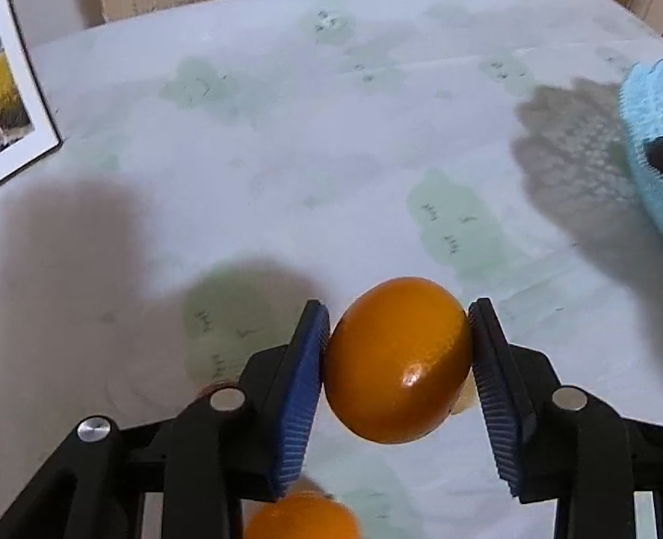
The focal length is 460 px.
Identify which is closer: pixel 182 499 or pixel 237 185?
pixel 182 499

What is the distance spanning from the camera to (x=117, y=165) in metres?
0.25

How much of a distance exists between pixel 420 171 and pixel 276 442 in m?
0.20

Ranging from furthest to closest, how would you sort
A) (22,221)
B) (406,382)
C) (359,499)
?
(22,221) → (359,499) → (406,382)

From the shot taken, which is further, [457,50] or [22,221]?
[457,50]

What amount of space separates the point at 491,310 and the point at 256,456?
7.0 cm

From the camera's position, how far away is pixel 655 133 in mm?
246

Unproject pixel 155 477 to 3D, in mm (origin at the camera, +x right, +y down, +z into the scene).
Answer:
(-33, 39, 75)

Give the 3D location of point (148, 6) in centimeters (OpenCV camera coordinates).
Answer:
(-25.1, -32.4, 49.2)

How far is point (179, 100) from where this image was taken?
0.28m

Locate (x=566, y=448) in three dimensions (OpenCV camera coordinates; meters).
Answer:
(0.040, 0.033, 0.070)

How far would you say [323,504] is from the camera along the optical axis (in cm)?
13.4

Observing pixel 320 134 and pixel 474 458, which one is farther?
pixel 320 134

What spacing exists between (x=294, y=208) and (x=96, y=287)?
10.8cm

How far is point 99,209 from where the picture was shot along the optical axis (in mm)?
230

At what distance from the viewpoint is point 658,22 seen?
694 millimetres

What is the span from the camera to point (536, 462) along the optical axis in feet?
0.23

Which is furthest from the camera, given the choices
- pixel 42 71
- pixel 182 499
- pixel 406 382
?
pixel 42 71

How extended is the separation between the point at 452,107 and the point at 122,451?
0.27m

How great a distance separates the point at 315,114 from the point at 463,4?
0.700 feet

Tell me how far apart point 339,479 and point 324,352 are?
7.3 centimetres

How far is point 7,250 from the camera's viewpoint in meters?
0.21

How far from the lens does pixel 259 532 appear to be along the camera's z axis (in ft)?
0.42
